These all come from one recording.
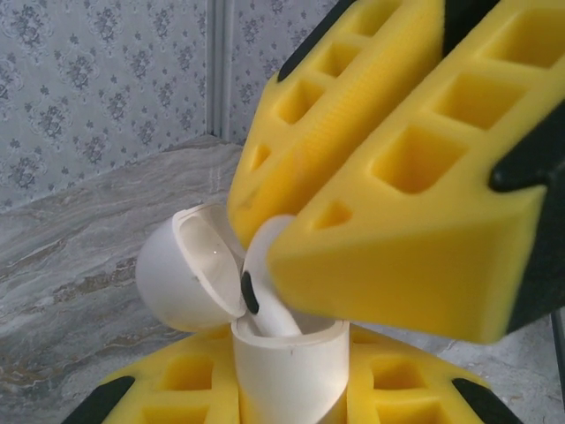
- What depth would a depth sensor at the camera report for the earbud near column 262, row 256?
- I'd estimate 6.2 centimetres.
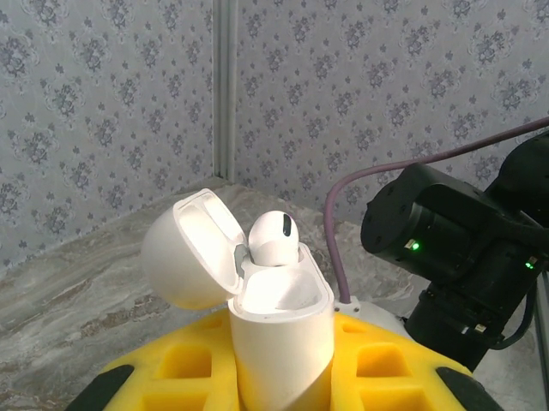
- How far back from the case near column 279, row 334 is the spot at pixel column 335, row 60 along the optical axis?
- Looks like 62.0 centimetres.
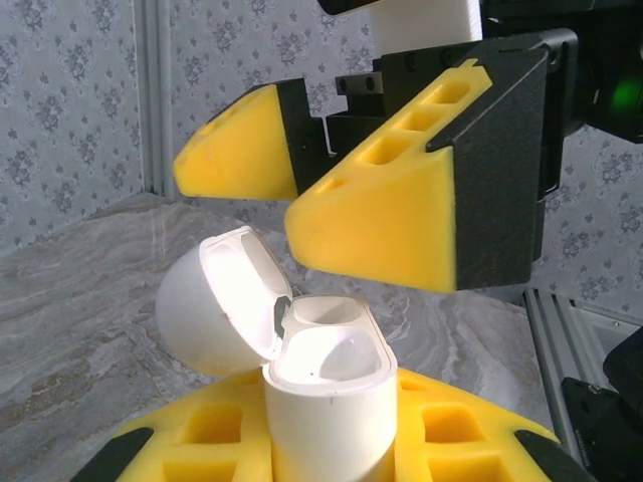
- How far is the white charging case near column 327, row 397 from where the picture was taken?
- 5.3 centimetres from the camera.
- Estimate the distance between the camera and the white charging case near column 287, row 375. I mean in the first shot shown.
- Maybe 5.4 centimetres.
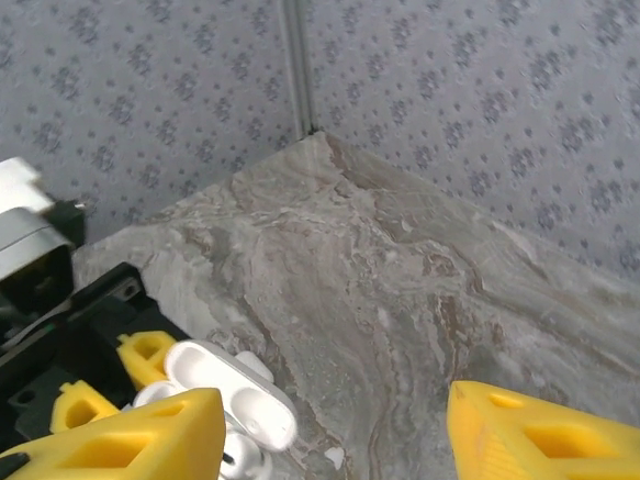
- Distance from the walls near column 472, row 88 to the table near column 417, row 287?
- The distance is about 29.3 centimetres.
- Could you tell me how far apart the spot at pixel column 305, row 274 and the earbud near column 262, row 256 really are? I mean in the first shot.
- I get 1.1 centimetres.
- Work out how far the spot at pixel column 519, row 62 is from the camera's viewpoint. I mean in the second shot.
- Estimated at 53.5 centimetres.
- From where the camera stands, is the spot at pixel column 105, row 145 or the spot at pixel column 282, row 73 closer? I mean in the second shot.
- The spot at pixel column 105, row 145.
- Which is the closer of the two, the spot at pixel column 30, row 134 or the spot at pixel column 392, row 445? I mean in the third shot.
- Pretty sure it's the spot at pixel column 392, row 445.
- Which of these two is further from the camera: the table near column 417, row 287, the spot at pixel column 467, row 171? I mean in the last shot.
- Probably the spot at pixel column 467, row 171.
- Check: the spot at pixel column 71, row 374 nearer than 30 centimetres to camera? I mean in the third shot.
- No.
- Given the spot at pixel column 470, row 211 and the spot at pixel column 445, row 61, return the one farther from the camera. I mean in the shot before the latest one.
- The more distant is the spot at pixel column 445, row 61.
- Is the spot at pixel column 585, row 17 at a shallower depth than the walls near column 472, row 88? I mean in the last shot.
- Yes.
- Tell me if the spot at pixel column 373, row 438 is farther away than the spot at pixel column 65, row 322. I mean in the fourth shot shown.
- Yes.
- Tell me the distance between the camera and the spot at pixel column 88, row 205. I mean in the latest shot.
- 74.9 centimetres.
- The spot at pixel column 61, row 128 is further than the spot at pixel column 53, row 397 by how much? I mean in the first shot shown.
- My estimate is 24.5 centimetres.
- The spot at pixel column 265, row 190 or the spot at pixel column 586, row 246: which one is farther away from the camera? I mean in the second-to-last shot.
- The spot at pixel column 586, row 246 is the more distant one.
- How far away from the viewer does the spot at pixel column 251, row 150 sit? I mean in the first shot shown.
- Roughly 7.3 centimetres.
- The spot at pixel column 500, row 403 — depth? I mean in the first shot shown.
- Looks like 5.6 centimetres.
